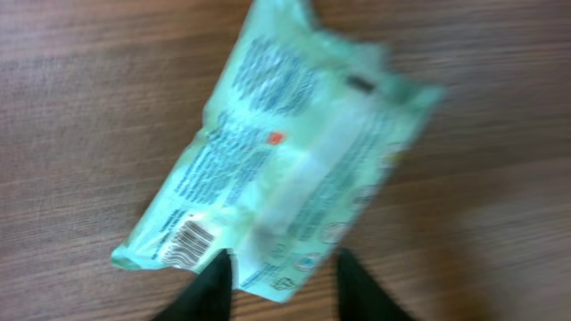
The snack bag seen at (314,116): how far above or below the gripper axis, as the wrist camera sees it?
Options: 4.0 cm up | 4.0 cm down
4.0 cm up

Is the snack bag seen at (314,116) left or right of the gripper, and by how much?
1.1 cm to the right

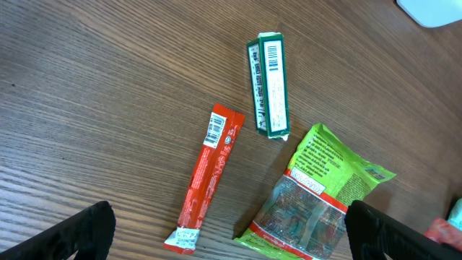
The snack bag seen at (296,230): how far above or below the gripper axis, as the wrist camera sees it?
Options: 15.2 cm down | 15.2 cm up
15.2 cm down

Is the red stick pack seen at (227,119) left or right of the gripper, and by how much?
0.5 cm to the left

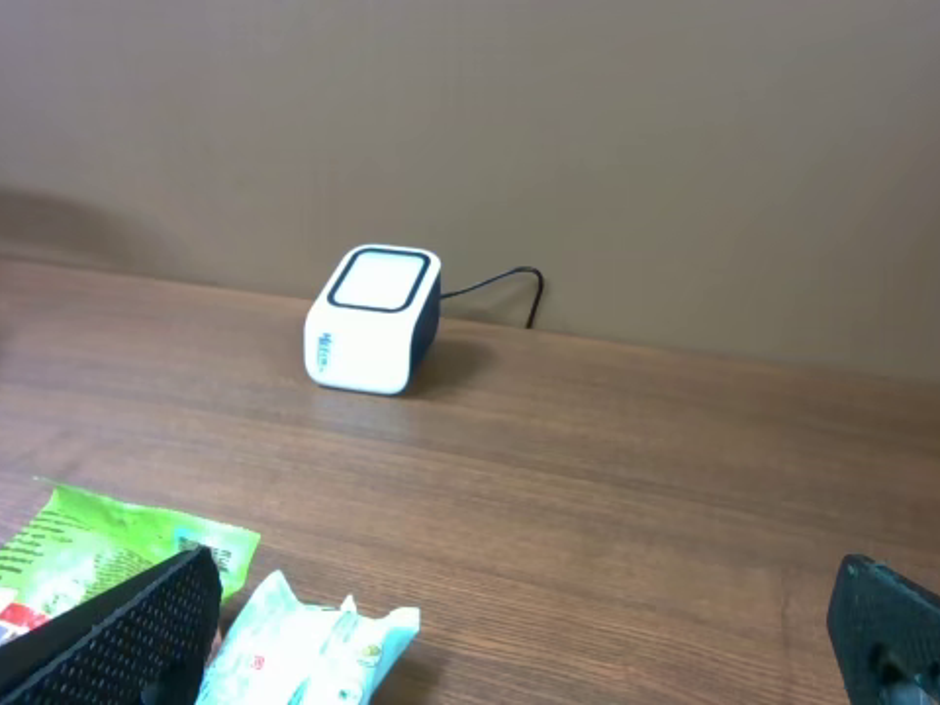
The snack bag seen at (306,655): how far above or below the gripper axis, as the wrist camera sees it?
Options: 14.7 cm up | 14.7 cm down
14.7 cm down

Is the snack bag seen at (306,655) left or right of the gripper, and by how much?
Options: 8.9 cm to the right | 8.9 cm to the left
8.9 cm to the left

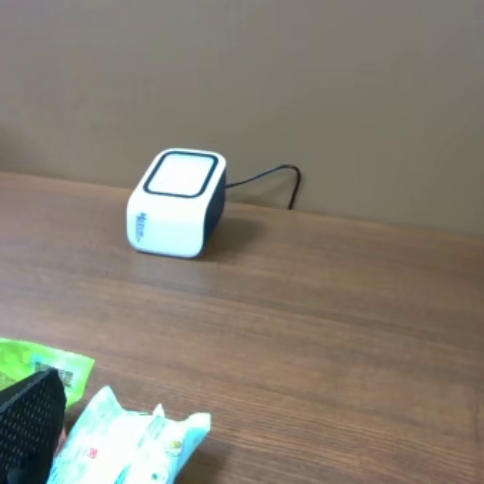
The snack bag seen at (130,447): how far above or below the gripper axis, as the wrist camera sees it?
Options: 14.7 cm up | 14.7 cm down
14.7 cm down

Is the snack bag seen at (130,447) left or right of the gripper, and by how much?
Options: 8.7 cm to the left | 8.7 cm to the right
8.7 cm to the left

